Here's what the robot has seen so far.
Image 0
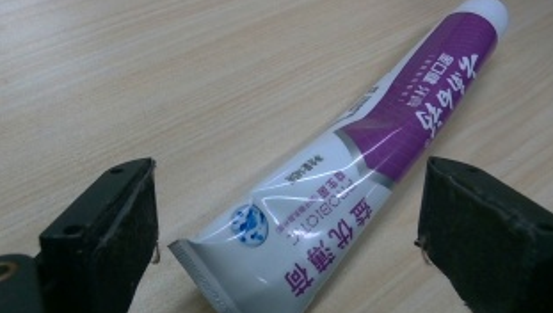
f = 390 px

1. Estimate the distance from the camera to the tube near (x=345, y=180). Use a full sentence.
The range from the camera to the tube near (x=345, y=180) is 129 mm.
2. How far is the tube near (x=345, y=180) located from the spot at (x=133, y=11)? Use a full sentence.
Taking depth into account, the tube near (x=345, y=180) and the spot at (x=133, y=11) are 145 mm apart.
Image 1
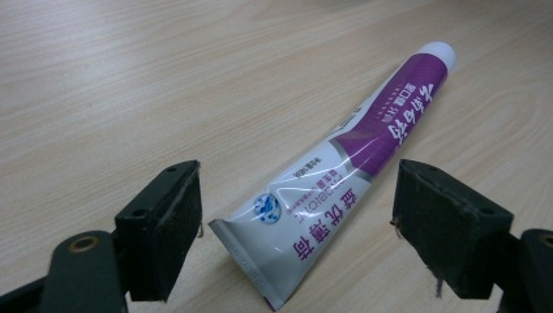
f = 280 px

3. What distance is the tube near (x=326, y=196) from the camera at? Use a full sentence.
Measured from the camera, the tube near (x=326, y=196) is 124 mm away.
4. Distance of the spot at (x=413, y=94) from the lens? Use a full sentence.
From the lens, the spot at (x=413, y=94) is about 162 mm away.
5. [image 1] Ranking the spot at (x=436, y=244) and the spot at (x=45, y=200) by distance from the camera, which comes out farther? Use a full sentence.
Of the pair the spot at (x=436, y=244) and the spot at (x=45, y=200), the one farther out is the spot at (x=45, y=200).
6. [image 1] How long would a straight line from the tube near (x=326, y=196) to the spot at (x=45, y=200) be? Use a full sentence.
Taking depth into account, the tube near (x=326, y=196) and the spot at (x=45, y=200) are 130 mm apart.
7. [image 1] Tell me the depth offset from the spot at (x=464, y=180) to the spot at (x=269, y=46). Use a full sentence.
The difference in camera distance, the spot at (x=269, y=46) minus the spot at (x=464, y=180), is 53 mm.
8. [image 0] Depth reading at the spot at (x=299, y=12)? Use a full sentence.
The z-distance from the camera to the spot at (x=299, y=12) is 215 mm.
